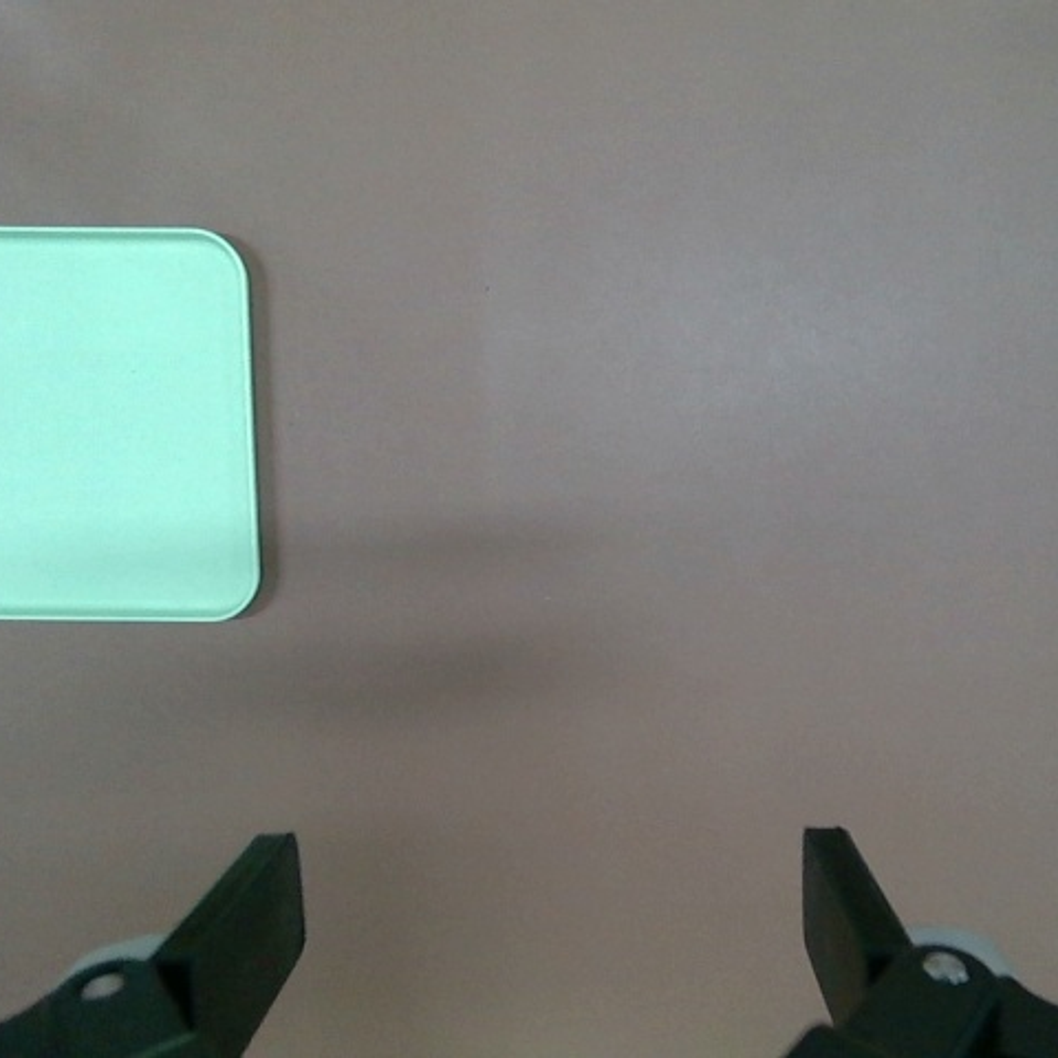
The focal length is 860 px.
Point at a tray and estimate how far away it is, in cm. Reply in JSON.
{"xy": [78, 430], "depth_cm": 58.2}
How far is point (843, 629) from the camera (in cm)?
60.1
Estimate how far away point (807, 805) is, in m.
0.62
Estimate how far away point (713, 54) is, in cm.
55.2
